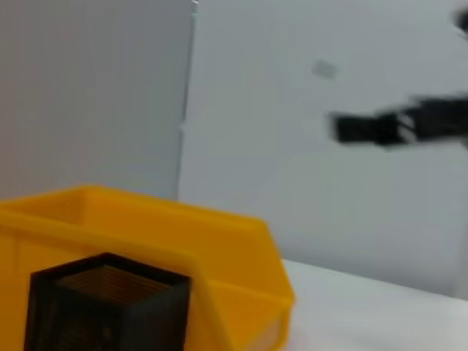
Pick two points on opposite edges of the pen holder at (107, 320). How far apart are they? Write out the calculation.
Actual size ≈ 9.6 cm
Edge pixels: (26, 324), (186, 324)
Size in pixels = 186 - 26 = 160 px
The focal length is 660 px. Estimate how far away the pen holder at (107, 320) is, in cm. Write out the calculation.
Distance = focal length · actual size / size in pixels = 660 · 9.6 / 160 = 39.6 cm
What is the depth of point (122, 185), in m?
0.822
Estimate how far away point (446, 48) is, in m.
0.839
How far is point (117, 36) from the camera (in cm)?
76.3
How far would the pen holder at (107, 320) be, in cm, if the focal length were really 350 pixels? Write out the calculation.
Distance = focal length · actual size / size in pixels = 350 · 9.6 / 160 = 21.0 cm
